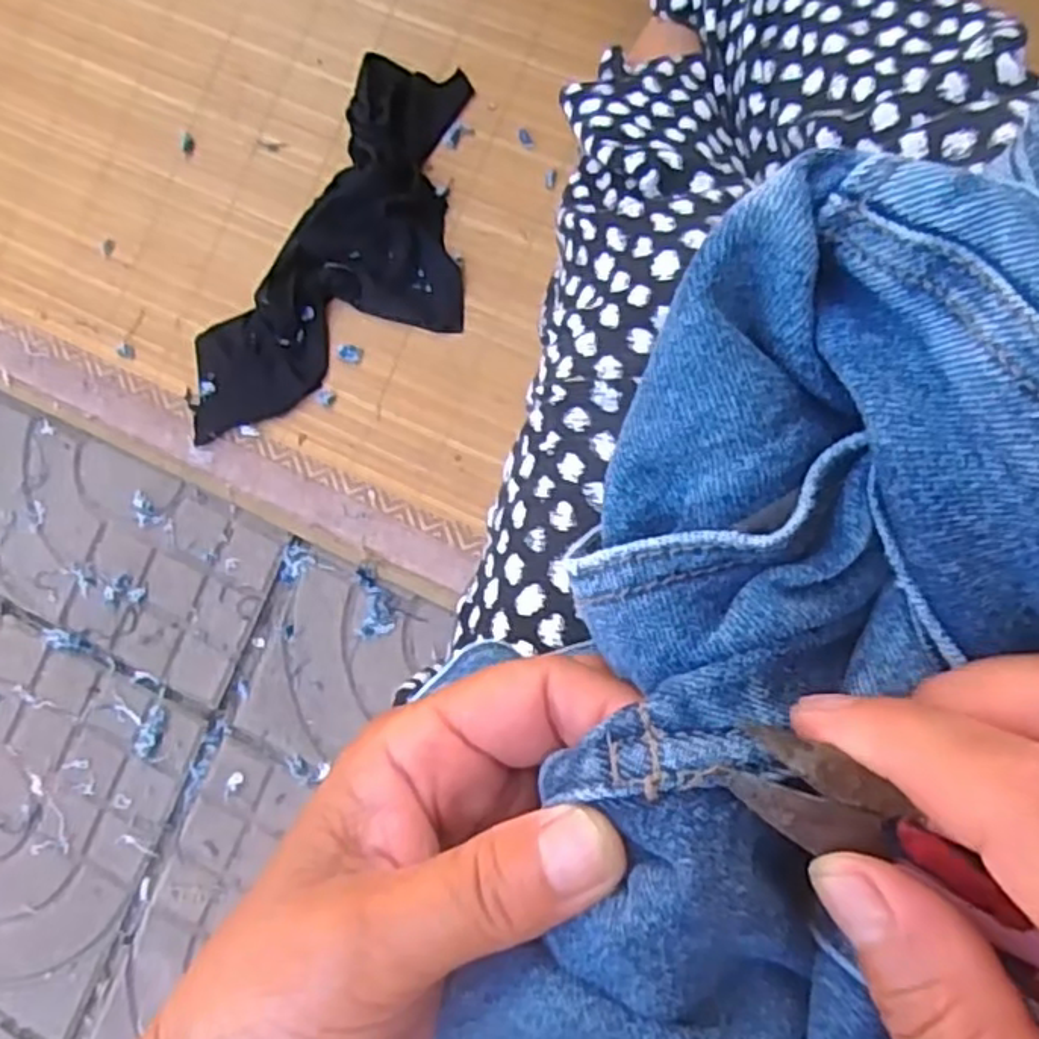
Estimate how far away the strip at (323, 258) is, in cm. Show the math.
Edge pixels: (424, 74), (200, 446)
Physical size ≈ 32.9 cm
Size in the image = √((424 − 200)² + (446 − 74)²) = 434 px
Focal length ≈ 860 px
Depth = focal length × physical size ÷ size in the image = 860 × 32.9 ÷ 434 = 65.2 cm
